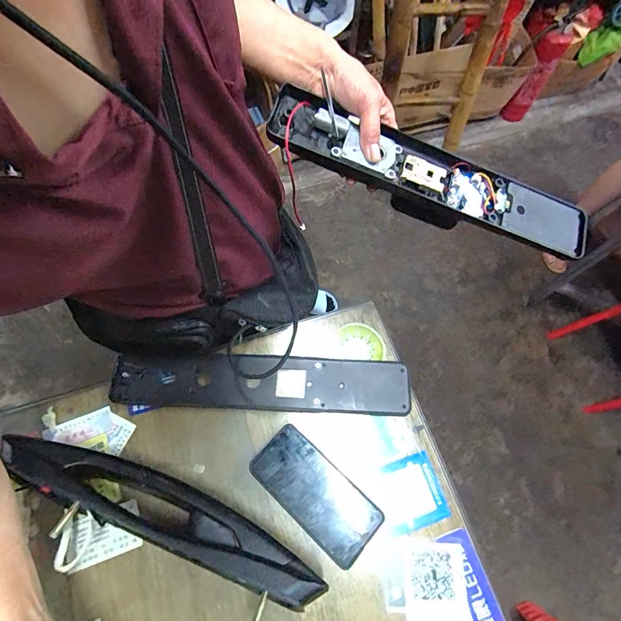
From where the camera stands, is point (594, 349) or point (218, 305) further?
point (594, 349)

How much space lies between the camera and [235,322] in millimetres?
475

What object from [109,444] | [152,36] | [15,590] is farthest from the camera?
[109,444]

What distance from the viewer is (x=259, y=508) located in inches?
17.34

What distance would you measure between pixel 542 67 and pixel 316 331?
85.05 inches

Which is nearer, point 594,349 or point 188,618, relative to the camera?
point 188,618

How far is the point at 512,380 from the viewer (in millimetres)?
1363

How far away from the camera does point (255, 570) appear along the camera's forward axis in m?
0.362

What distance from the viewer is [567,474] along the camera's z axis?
1271 millimetres

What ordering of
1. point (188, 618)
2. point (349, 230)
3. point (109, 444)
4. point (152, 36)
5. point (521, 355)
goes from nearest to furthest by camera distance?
1. point (152, 36)
2. point (188, 618)
3. point (109, 444)
4. point (521, 355)
5. point (349, 230)

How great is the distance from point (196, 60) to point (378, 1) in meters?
1.507

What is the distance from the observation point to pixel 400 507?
44.0 centimetres

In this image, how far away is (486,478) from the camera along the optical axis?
3.952 feet

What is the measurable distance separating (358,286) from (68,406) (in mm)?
1172

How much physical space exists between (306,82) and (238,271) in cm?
23.1

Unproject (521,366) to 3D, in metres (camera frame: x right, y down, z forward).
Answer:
(0.827, 0.220, 1.380)

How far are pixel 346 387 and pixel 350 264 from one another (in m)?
1.113

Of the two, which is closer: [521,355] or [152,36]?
[152,36]

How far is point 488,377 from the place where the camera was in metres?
1.373

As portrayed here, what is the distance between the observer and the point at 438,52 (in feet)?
5.386

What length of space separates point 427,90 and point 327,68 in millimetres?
1607

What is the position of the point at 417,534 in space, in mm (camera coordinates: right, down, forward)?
(131, 276, 433)

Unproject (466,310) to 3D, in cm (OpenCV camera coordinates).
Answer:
(65.5, -0.1, 147.5)
